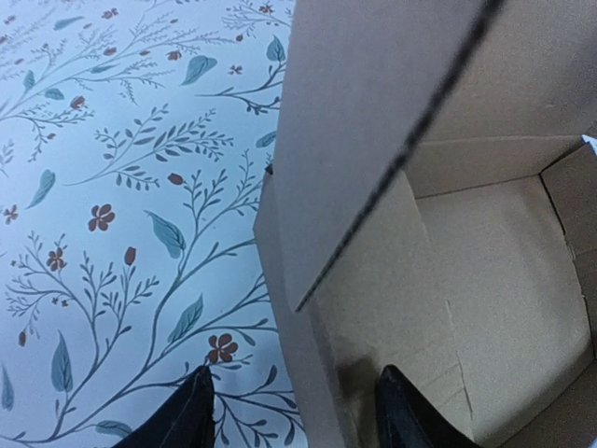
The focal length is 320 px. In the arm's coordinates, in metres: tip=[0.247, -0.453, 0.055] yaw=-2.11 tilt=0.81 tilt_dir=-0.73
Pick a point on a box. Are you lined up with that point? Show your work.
Box: pixel (469, 274)
Spot straight below the gripper: (274, 366)
Offset right in the image ≈ 0.122 m
Offset up in the image ≈ 0.047 m
Image right, in the arm's axes = (cos(yaw), sin(yaw)) = (cos(-2.11), sin(-2.11)) = (-0.513, -0.858)
Image up, in the arm's axes = (-sin(yaw), cos(yaw)) = (0.858, -0.513)
Move = offset right · image right + offset up · image up = 0.122 · (-0.513, -0.858) + 0.047 · (0.858, -0.513) = (-0.022, -0.129) m
Goal = tip + move = (0.247, -0.453) + (-0.022, -0.129) = (0.225, -0.582) m
Distance to move = √((-0.022)² + (-0.129)²) = 0.131 m
Lined up (within 0.02 m)? 0.131 ≥ 0.02, so no
